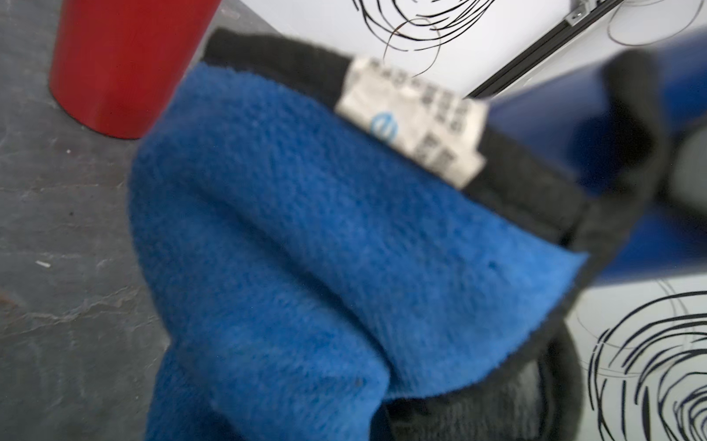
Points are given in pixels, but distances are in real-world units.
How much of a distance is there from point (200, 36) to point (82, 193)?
4.60 inches

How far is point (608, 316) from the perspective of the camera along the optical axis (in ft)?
1.651

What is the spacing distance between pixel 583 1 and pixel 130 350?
2.780 feet

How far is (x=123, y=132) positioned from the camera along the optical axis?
0.206m

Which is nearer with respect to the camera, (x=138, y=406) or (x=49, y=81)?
(x=138, y=406)

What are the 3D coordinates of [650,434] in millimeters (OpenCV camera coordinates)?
(444, 300, 444)

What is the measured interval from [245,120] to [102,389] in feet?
0.571

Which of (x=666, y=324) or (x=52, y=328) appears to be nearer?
(x=52, y=328)

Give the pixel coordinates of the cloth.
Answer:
(291, 259)

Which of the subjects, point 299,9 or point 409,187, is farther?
point 299,9

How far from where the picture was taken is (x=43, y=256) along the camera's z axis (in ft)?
0.497

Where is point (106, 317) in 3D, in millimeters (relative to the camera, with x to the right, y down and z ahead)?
(-138, 51, 160)

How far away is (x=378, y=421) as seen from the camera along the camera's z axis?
7.2 centimetres

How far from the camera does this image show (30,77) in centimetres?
18.6

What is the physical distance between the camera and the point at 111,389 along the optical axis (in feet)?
0.485

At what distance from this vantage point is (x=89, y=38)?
0.159m

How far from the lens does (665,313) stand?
1.512 feet

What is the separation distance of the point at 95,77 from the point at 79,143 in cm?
4.5
